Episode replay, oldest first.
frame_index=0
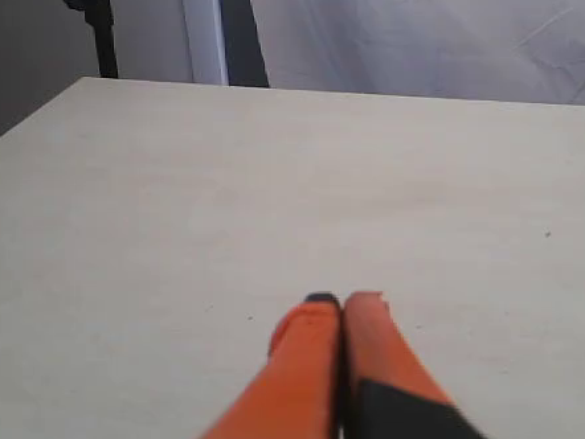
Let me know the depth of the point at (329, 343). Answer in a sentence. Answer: Its depth is about 9.7 centimetres.
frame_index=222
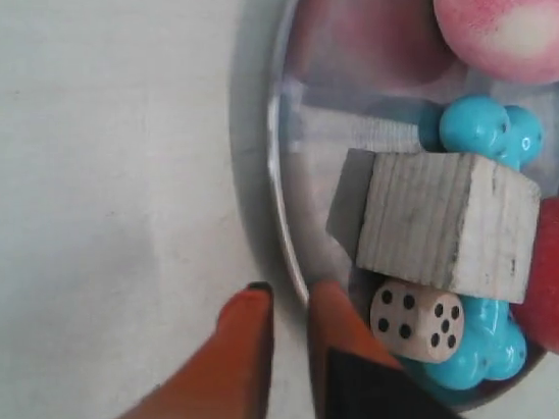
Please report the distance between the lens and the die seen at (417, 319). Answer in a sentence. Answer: The die seen at (417, 319) sits about 20.1 centimetres away.
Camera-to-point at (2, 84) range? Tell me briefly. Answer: 13.8 centimetres from the camera.
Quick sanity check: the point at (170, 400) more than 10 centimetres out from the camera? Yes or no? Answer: No.
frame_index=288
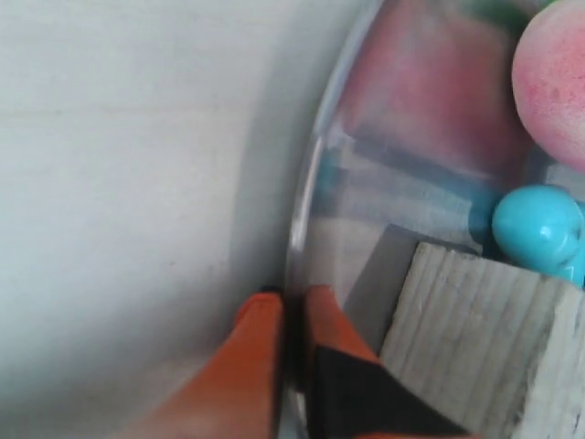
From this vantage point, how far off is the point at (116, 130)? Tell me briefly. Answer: Somewhere near 9.9 centimetres.
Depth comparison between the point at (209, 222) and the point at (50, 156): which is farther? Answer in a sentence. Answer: The point at (209, 222) is further.
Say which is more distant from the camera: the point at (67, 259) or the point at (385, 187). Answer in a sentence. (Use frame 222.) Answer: My answer is the point at (385, 187).
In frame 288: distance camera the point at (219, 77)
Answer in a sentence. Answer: The camera is 11.2 centimetres from the point at (219, 77).
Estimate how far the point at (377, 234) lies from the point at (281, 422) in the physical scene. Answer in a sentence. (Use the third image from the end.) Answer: They're about 39.4 centimetres apart.
